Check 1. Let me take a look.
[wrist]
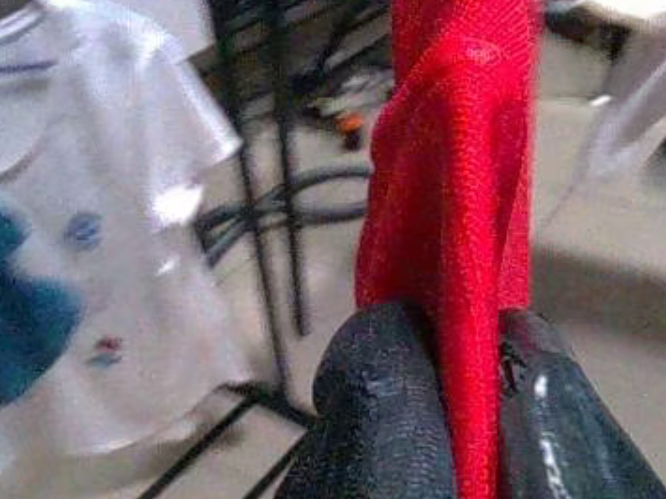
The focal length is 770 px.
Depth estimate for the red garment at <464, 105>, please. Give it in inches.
~3.0 inches
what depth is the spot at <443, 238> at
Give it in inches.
~2.9 inches
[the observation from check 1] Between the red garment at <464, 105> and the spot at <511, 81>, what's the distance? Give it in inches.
~0.3 inches
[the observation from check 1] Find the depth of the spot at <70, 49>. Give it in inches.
~28.5 inches
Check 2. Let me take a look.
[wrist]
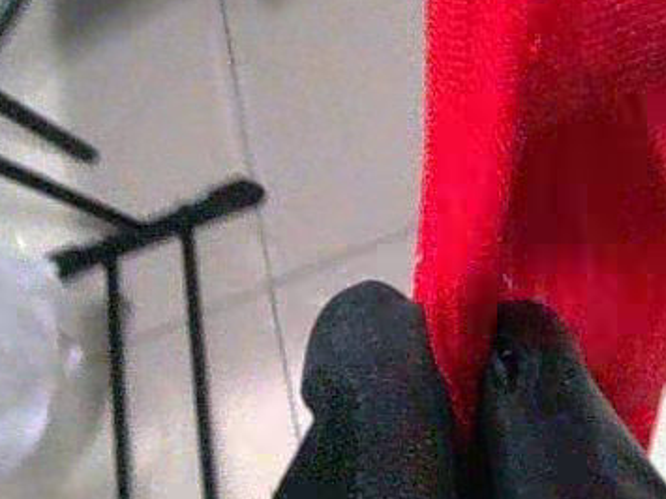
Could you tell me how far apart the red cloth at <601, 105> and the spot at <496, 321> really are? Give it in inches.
~0.9 inches
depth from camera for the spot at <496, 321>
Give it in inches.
~2.9 inches
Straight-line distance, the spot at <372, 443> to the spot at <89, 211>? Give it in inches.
~42.2 inches
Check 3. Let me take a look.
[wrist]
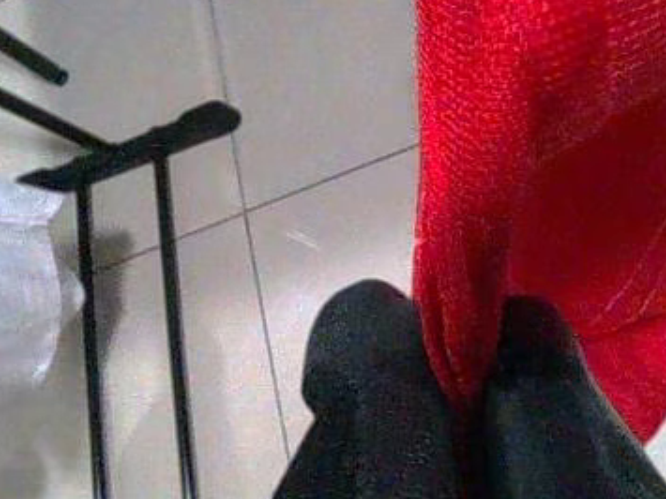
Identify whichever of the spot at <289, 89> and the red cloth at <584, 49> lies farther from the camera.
the spot at <289, 89>
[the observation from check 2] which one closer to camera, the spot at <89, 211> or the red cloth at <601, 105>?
the red cloth at <601, 105>
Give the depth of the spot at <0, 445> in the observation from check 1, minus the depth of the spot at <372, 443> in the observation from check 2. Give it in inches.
33.4 inches
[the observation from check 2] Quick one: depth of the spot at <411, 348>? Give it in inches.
~2.9 inches
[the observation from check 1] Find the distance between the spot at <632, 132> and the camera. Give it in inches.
~34.0 inches
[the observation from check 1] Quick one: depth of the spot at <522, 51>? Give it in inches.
~3.4 inches
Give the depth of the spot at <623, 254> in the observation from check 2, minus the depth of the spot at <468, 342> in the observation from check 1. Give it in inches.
2.2 inches
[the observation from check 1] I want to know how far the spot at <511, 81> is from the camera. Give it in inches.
~3.2 inches
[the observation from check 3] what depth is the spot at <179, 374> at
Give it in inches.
~36.2 inches
